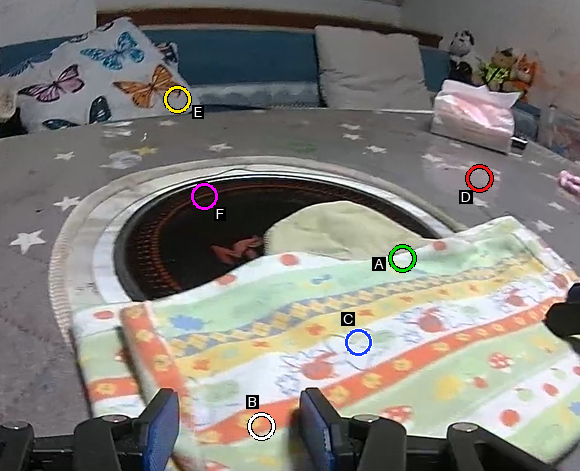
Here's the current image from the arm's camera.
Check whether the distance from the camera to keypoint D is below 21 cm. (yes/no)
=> no
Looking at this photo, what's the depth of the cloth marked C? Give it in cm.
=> 20.1 cm
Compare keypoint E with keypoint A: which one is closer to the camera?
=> keypoint A
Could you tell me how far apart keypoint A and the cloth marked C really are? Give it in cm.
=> 9.2 cm
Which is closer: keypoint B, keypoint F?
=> keypoint B
